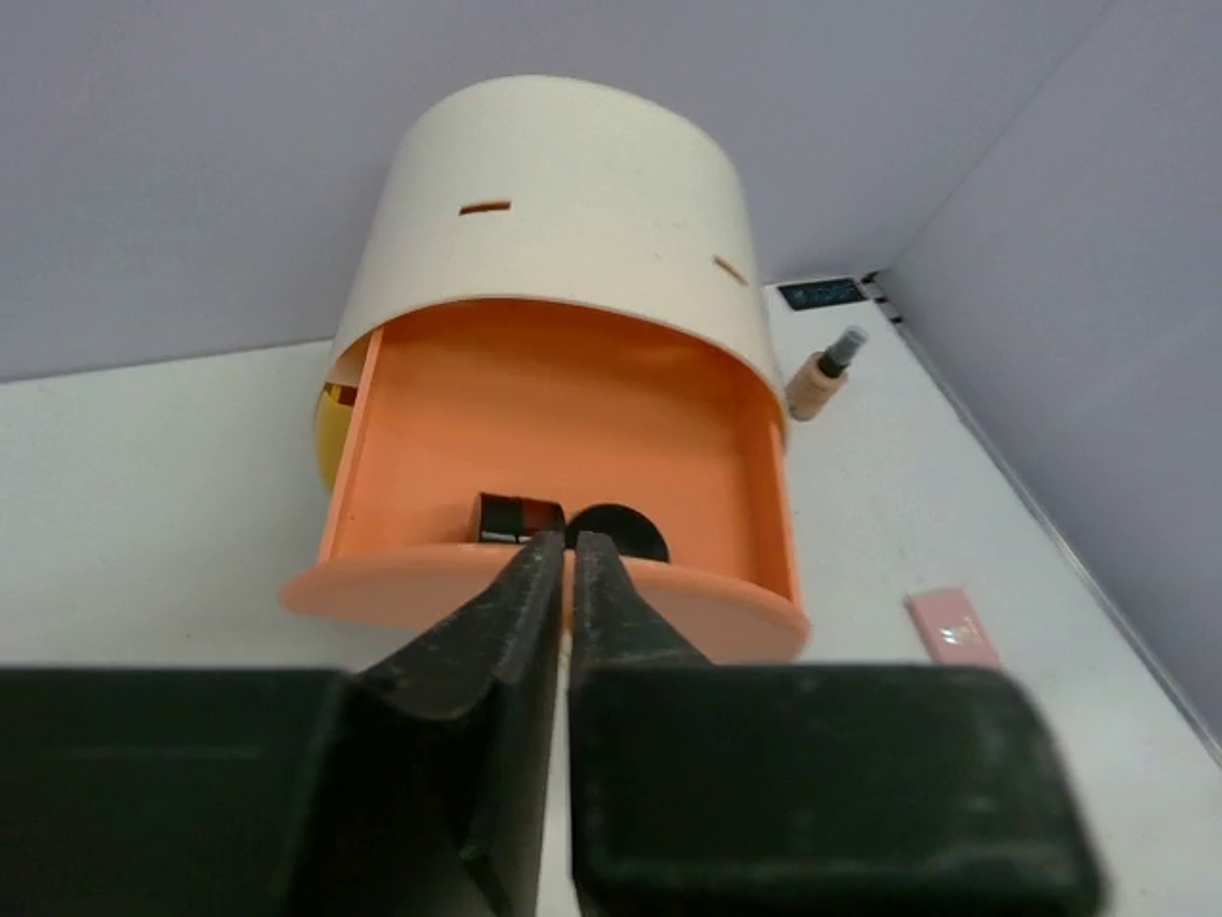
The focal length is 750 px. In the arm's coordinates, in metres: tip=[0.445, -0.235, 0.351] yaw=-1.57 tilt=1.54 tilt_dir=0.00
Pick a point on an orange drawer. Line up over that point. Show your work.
Orange drawer: at (573, 411)
Spot straight below the gripper: (398, 854)
Offset right in the image: about 0.036 m
Offset up in the image: about 0.163 m
Image right, in the arm's axes = (cos(yaw), sin(yaw)) = (cos(-1.57), sin(-1.57)) = (0.001, -1.000)
Image up, in the arm's axes = (-sin(yaw), cos(yaw)) = (1.000, 0.001)
Move = offset right * image right + offset up * image up = 0.036 * (0.001, -1.000) + 0.163 * (1.000, 0.001) = (0.163, -0.036) m
New position = tip + move = (0.445, -0.235) + (0.163, -0.036) = (0.608, -0.271) m
Distance to move = sqrt(0.163^2 + (-0.036)^2) = 0.167 m
Already lined up (within 0.02 m)? 0.167 >= 0.02, so no
